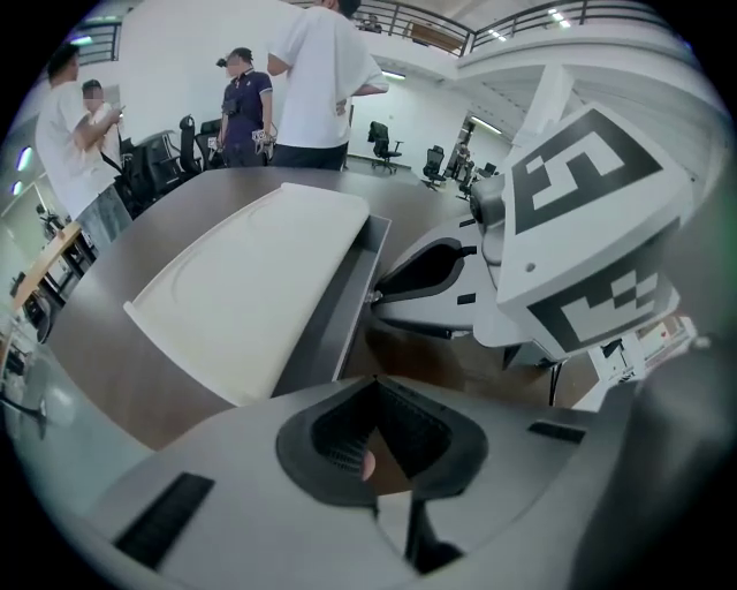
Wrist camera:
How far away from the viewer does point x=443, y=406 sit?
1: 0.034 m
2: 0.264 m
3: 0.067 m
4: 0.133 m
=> 3: 0.067 m
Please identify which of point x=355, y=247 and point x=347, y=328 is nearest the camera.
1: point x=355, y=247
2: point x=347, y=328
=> 2: point x=347, y=328
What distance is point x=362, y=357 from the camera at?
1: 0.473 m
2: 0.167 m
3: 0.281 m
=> 2: 0.167 m
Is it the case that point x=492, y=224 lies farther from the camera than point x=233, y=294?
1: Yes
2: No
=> 2: No
